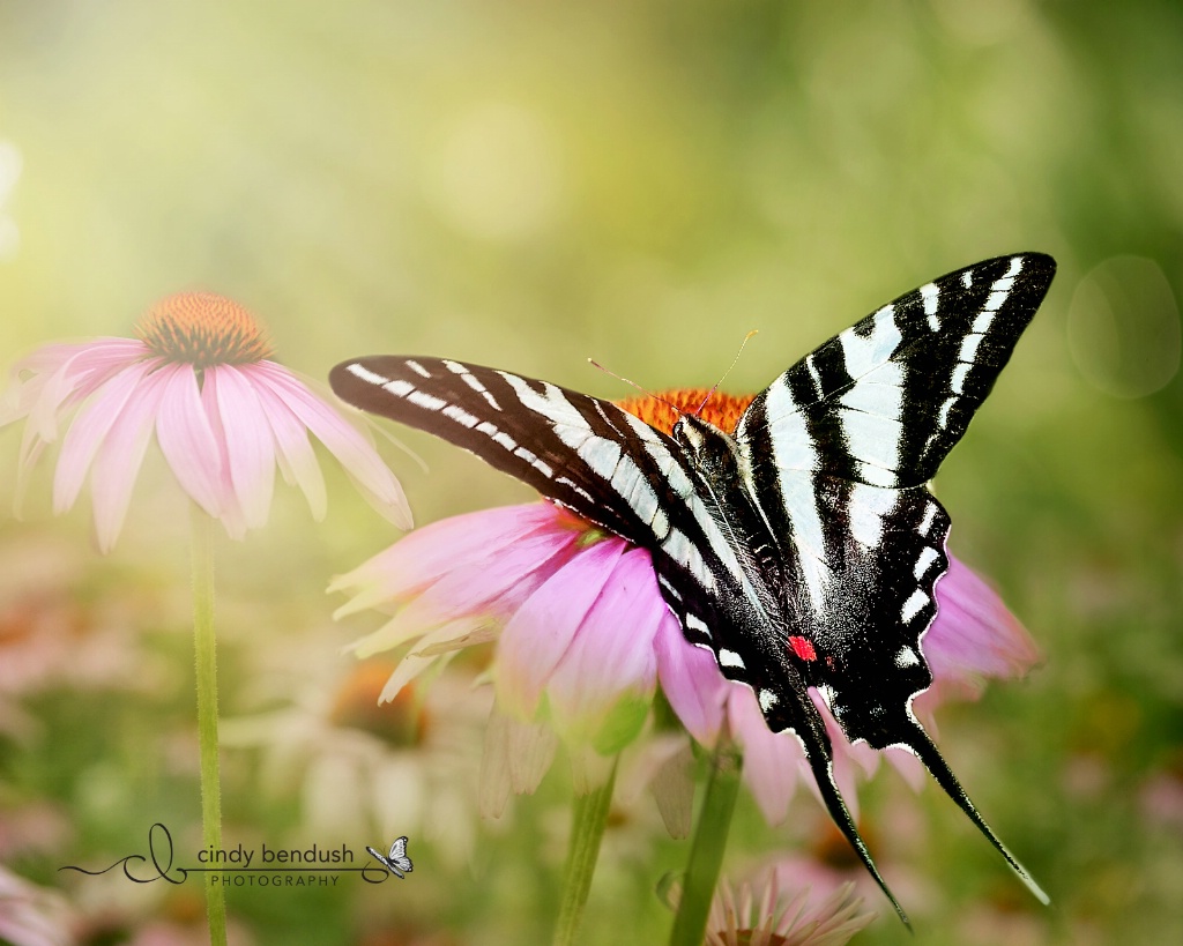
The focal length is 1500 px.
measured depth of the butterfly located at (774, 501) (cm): 16
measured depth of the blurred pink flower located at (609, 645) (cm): 14
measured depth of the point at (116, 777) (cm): 16
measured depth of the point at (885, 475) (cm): 16
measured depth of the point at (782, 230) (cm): 20
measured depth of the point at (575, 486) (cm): 15
